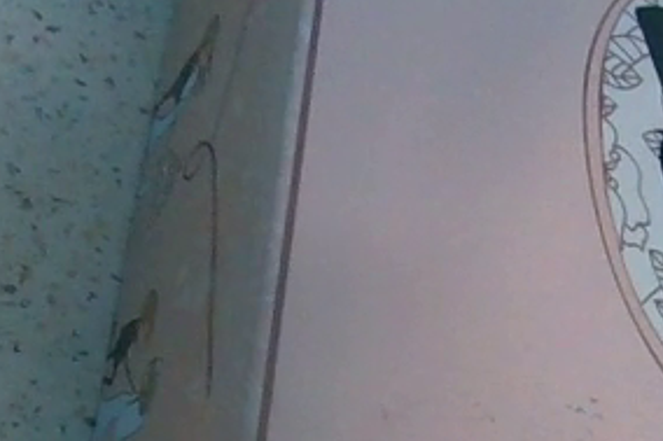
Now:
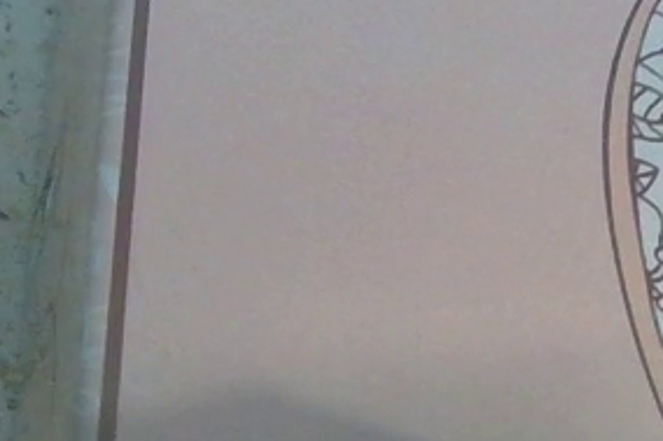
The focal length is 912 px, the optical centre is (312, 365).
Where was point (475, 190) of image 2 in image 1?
[519, 92]
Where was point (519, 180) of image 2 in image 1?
[545, 90]
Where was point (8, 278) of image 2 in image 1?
[146, 156]
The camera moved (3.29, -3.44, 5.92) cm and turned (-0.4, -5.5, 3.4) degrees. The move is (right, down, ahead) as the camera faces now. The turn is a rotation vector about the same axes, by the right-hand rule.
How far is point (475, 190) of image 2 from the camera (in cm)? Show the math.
In image 1: (519, 92)
Lens distortion: small
Without the rotation = (519, 92) rotated by (0.4, 5.5, -3.4) degrees = (596, 63)
Disparity in y = 63 - 190 = -127 px
Pixels from centre = 63 - 365 = -302 px
Depth = (focal length · move down - pixels from centre · move ahead) / disparity = (912 · (-3.44) - (-302) · 5.92) / (-127) = (-3137.28 - (-1787.84)) / (-127) = -1349.44 / (-127) = 10.6 cm
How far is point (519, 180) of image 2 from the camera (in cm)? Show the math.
In image 1: (545, 90)
Lens distortion: small
Without the rotation = (545, 90) rotated by (0.4, 5.5, -3.4) degrees = (624, 59)
Disparity in y = 59 - 180 = -121 px
Pixels from centre = 59 - 365 = -306 px
Depth = (focal length · move down - pixels from centre · move ahead) / disparity = (912 · (-3.44) - (-306) · 5.92) / (-121) = (-3137.28 - (-1811.52)) / (-121) = -1325.76 / (-121) = 11.0 cm
